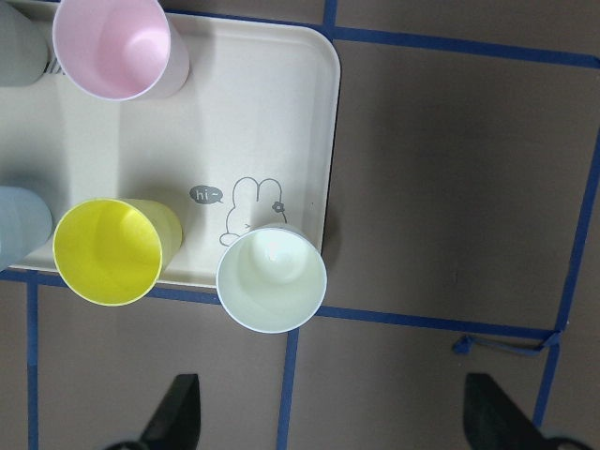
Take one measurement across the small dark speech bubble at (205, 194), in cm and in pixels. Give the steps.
Real size ≈ 2.8 cm
Endpoints: (189, 194), (222, 194)
Size in the image = 222 - 189 = 33 px
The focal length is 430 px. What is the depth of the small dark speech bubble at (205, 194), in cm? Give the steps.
Distance = focal length * real size / size in the image = 430 * 2.8 / 33 = 36.5 cm
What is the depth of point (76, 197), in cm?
37.8
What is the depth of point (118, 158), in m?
0.372
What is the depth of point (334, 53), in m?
0.346
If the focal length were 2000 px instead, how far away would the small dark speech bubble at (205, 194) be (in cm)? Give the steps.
Distance = focal length * real size / size in the image = 2000 * 2.8 / 33 = 169.7 cm
